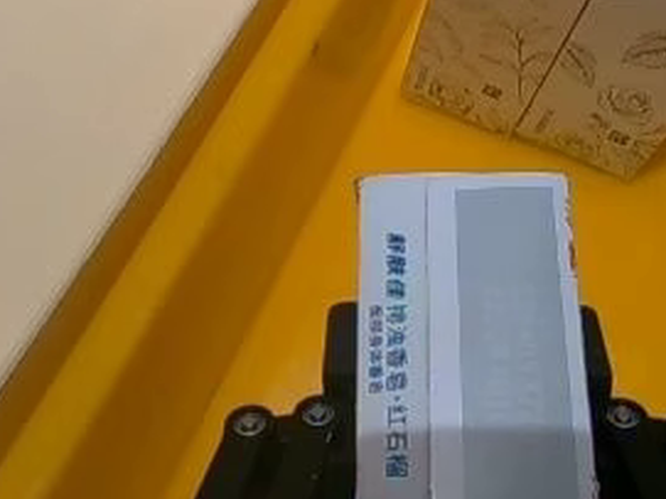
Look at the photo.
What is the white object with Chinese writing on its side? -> It is a boxed bar of soap, labelled as pomegranate scented.
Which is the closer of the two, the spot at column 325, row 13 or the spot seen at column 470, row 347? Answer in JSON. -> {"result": "spot seen at column 470, row 347"}
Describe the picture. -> A black gripper holds a white box with Chinese text above a yellow surface, with tan flower-patterned packaging at the top right and a pale surface on the left.
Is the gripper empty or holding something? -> Holding something
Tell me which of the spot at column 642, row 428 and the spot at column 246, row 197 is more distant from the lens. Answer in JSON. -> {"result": "spot at column 246, row 197"}
